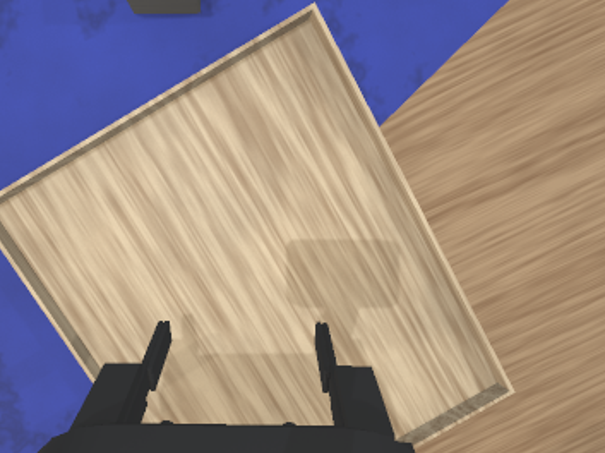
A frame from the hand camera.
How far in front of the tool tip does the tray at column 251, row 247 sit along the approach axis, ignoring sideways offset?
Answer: ~5 centimeters
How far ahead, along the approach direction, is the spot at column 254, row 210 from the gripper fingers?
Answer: ~5 centimeters
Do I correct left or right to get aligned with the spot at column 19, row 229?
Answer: left
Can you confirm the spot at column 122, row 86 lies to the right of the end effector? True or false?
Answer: false
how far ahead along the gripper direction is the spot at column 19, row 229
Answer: ~4 centimeters
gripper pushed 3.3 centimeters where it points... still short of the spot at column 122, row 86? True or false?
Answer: true
